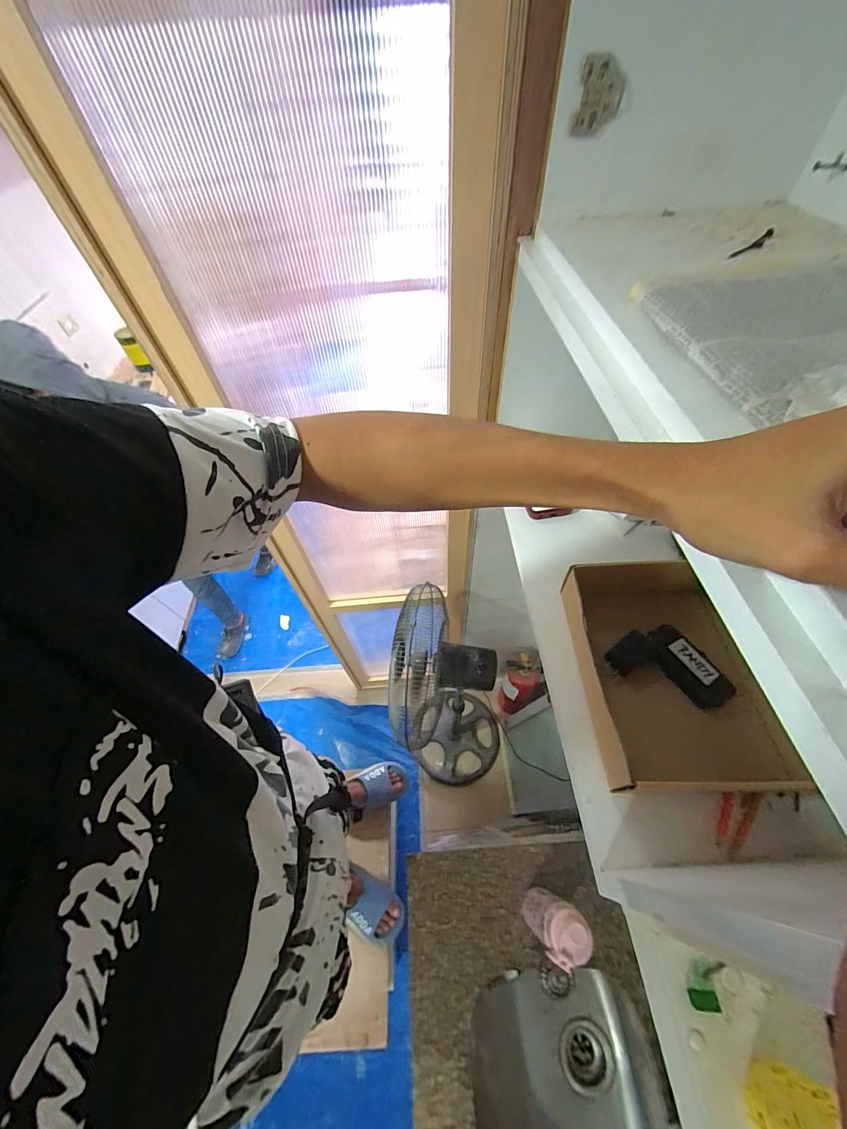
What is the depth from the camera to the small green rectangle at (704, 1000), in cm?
30.2
